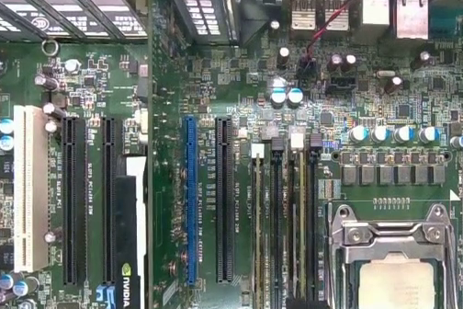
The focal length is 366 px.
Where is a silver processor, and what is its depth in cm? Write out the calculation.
Location: (395, 296)
Edge pixels: (359, 294), (434, 299)
Apparent size = √((434 - 359)² + (299 - 294)²) = 75 px
True size ≈ 4.4 cm
Depth = focal length × true size / apparent size = 366 × 4.4 / 75 = 21.5 cm
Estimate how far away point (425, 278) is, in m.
0.20
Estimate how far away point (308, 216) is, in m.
0.21
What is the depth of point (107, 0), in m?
0.16
